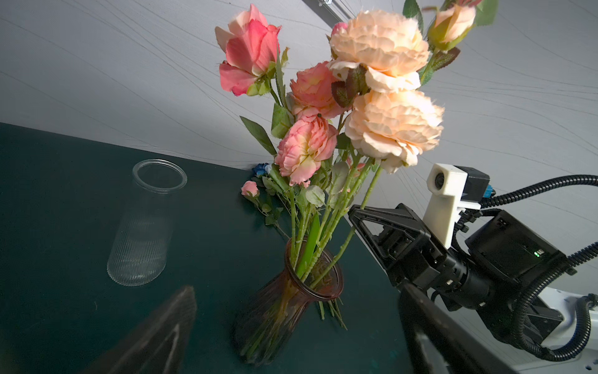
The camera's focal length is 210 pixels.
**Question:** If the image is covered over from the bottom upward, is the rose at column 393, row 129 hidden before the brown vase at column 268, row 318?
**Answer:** No

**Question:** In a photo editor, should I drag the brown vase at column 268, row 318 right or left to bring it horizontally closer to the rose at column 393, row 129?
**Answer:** Right

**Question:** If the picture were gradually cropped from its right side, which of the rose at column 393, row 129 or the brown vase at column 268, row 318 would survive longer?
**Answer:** The brown vase

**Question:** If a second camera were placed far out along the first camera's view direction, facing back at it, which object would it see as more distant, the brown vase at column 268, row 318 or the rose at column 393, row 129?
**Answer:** The rose

